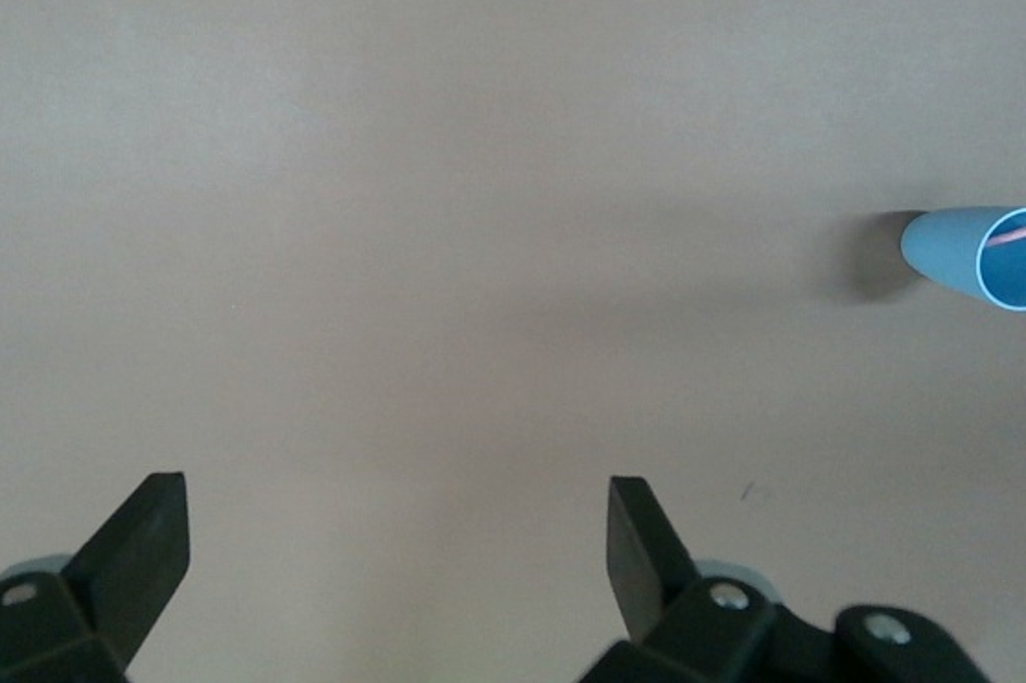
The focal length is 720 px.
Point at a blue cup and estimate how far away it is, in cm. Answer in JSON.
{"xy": [971, 249], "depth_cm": 53.3}
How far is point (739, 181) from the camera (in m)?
0.621
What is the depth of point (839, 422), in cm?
65.6
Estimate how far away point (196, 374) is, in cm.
63.0
